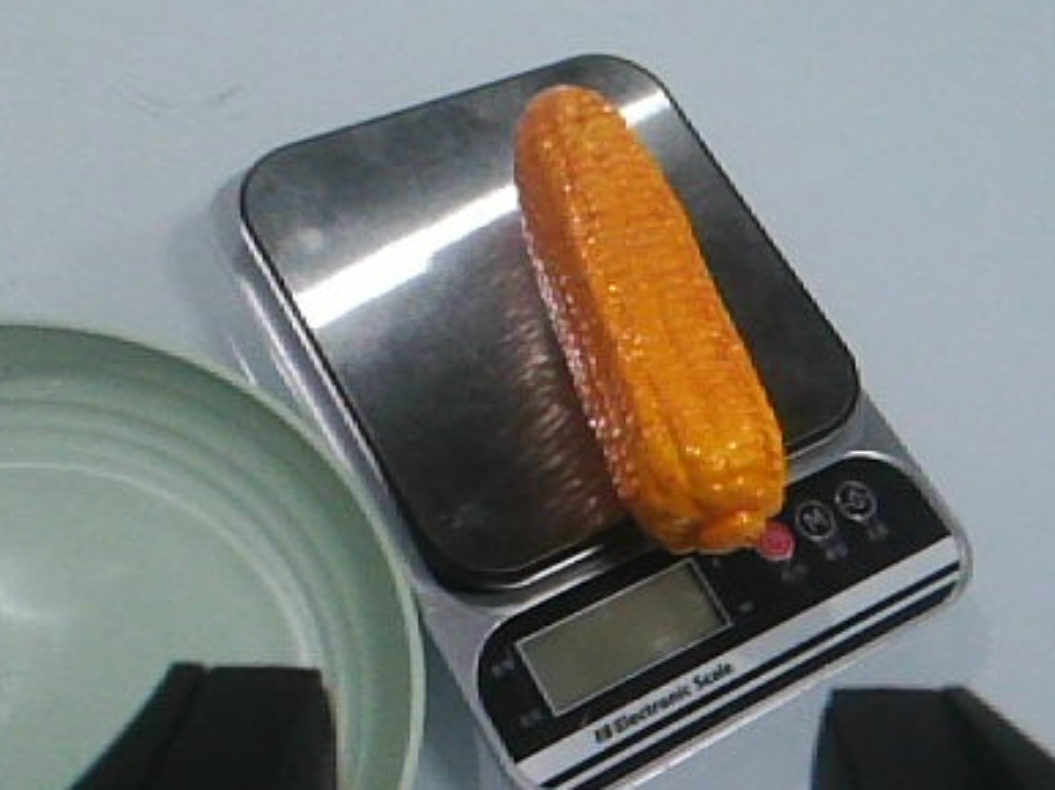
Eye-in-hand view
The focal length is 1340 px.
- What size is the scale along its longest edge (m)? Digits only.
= 0.192
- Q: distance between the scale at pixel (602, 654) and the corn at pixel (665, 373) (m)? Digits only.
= 0.074
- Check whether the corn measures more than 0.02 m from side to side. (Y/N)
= Y
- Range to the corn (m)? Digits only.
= 0.312
